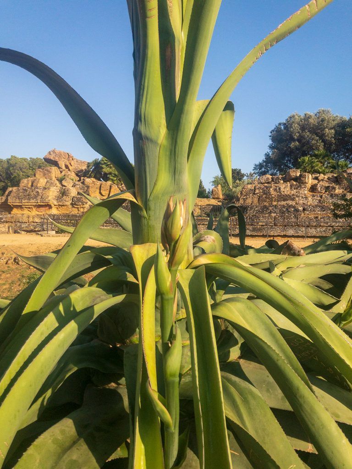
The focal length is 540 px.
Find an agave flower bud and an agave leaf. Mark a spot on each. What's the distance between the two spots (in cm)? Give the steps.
Agave flower bud: pixel (173, 223), depth ≈ 198.0 cm
Agave leaf: pixel (74, 248), depth ≈ 200.2 cm
Gap across the image ≈ 37.5 cm
Depth gap = 200.2 - 198.0 = 2.2 cm
Total distance = √(gap across the image² + depth gap²) = √(37.5² + 2.2²) = 37.6 cm
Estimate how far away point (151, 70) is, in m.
2.02
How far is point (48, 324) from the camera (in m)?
1.99
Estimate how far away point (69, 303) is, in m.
2.00
